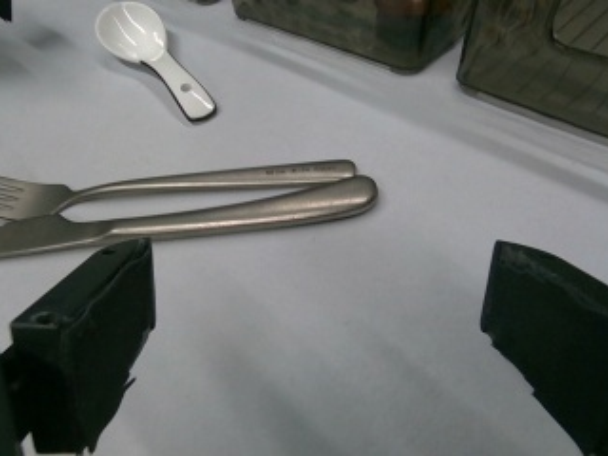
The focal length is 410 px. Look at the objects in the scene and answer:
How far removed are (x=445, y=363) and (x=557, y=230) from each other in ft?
0.221

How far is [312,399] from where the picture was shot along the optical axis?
11.9 cm

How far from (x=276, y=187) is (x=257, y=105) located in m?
0.063

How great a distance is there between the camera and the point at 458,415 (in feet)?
0.372

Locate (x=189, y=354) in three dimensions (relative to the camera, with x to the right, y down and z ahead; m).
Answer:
(-0.037, 0.041, 0.131)

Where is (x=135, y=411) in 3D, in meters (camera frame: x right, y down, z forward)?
(-0.051, 0.055, 0.121)

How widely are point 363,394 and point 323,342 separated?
19 mm

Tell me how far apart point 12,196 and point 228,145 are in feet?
0.343

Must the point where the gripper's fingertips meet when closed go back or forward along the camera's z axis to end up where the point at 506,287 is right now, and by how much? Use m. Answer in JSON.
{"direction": "back", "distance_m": 0.027}

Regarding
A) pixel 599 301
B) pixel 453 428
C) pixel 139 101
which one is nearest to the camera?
pixel 599 301

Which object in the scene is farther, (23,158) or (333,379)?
(23,158)

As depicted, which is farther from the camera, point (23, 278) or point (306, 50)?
point (306, 50)

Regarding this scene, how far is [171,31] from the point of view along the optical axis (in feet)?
0.944

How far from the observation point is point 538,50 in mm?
169

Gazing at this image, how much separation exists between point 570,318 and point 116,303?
7.8 cm

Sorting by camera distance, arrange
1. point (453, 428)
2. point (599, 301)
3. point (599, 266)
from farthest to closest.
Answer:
point (599, 266)
point (453, 428)
point (599, 301)

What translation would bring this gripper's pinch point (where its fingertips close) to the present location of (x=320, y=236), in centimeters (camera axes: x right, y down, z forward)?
(0.4, -0.3, 4.4)

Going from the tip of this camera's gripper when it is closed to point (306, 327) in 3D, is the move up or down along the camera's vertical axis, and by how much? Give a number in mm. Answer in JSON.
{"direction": "down", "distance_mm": 26}

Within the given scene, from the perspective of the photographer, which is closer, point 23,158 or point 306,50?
point 23,158

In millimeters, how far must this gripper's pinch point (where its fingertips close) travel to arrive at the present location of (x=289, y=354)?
37

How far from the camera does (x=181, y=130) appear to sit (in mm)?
209

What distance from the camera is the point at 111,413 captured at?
0.069 metres

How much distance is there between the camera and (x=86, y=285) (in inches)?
2.65

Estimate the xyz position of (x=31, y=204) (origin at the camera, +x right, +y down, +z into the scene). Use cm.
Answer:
(-12.5, -1.1, 18.1)

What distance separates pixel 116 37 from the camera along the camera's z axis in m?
0.266

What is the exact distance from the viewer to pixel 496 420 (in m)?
0.112

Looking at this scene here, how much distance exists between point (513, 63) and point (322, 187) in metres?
0.098
